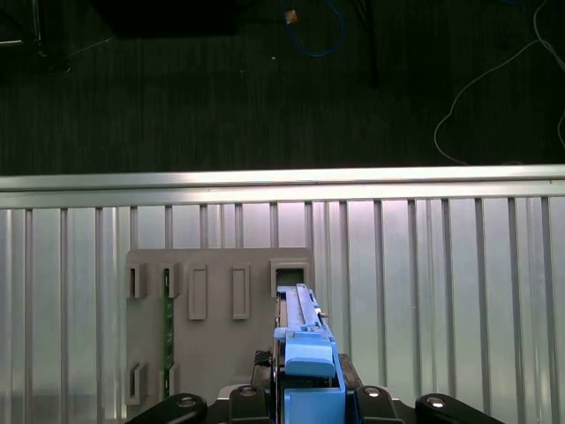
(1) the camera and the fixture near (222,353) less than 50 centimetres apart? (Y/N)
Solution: Y
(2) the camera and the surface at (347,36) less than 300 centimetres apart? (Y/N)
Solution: Y
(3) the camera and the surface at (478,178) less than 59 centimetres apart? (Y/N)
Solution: Y
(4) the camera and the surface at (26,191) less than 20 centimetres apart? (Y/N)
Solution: N
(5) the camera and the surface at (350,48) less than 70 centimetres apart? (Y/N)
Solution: N
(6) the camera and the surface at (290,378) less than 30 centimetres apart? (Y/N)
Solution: Y
